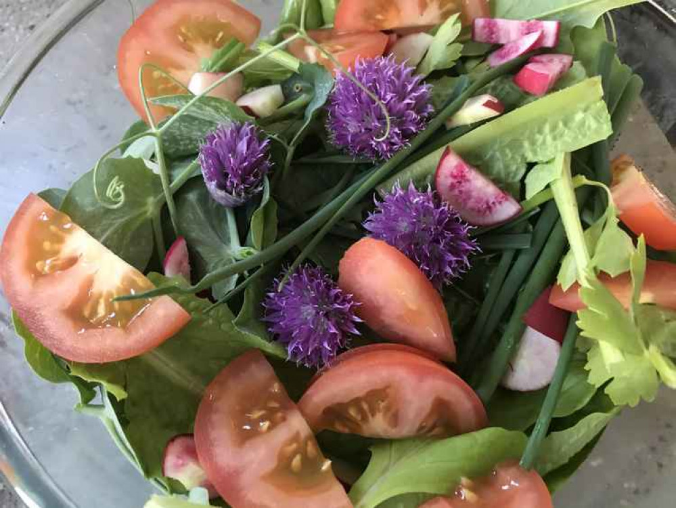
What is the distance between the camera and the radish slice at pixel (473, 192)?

0.365 m

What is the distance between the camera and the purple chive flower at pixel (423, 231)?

0.353 m

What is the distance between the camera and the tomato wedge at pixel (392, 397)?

0.348 m

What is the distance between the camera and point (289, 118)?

0.392 m

